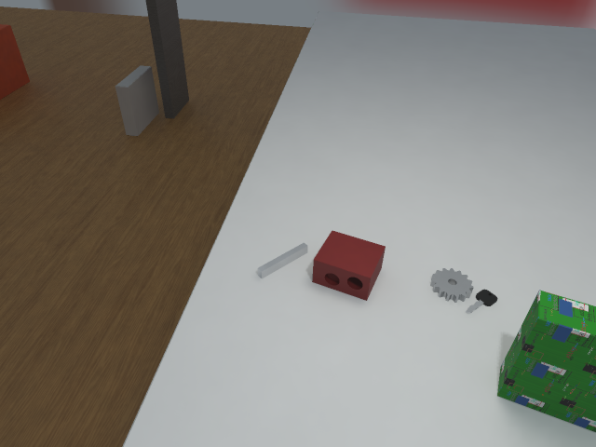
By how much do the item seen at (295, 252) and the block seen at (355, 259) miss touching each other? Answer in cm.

2.6 cm

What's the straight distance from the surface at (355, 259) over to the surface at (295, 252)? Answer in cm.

8.3 cm

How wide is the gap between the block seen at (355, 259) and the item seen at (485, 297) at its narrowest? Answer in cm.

10.7 cm

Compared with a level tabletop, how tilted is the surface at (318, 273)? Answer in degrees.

90°

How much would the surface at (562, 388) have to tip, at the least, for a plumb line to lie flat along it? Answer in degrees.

0°

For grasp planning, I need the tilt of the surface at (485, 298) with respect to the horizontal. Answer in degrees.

1°

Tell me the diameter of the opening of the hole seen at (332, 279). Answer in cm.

1.9 cm

